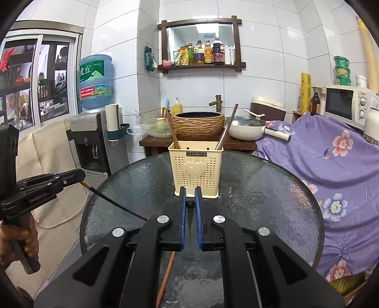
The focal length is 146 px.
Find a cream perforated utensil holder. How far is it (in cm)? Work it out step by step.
Position in the image: (196, 167)
Edges: (172, 168), (219, 170)
Apparent size = sqrt((219 - 172)^2 + (170 - 168)^2) = 47 px
True size: about 13.2 cm
Depth = focal length * true size / apparent size = 146 * 13.2 / 47 = 41.0 cm
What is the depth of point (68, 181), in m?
0.148
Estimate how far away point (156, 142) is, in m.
0.987
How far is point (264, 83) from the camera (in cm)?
109.3
